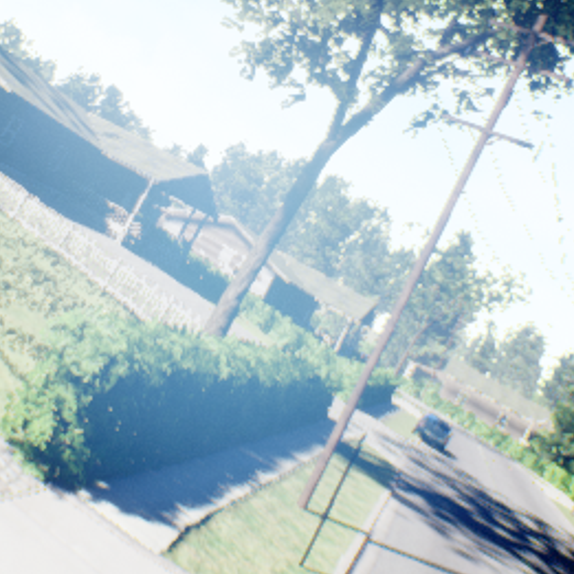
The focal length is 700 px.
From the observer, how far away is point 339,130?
2201 centimetres

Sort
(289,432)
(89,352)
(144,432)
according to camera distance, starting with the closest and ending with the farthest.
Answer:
(89,352) < (144,432) < (289,432)

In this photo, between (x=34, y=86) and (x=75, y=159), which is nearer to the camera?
(x=34, y=86)

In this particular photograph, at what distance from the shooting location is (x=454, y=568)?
19.5 m

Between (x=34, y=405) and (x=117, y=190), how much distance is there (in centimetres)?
3920

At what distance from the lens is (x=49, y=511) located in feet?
30.4

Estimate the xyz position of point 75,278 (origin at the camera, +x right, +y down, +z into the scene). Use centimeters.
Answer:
(-722, -40, 2372)

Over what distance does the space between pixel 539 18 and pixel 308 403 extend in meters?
15.1

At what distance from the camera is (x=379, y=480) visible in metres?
24.3

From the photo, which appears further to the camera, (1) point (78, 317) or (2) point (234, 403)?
(2) point (234, 403)

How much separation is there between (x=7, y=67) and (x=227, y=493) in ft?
94.7

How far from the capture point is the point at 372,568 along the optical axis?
50.7 ft

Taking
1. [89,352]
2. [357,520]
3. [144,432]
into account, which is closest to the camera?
[89,352]

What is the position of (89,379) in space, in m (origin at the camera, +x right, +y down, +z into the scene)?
(-2.72, 1.17, 9.80)

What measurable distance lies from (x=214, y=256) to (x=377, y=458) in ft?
100

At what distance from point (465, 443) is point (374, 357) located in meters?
51.8

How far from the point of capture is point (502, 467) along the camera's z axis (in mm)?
62223

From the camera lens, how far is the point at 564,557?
32459 mm

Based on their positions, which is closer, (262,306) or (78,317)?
(78,317)

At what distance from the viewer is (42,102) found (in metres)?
35.5

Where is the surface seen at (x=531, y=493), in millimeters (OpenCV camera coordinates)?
(15636, 12674, 53631)

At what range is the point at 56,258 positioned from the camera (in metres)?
24.8

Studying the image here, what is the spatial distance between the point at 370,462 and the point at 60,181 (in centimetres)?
2467
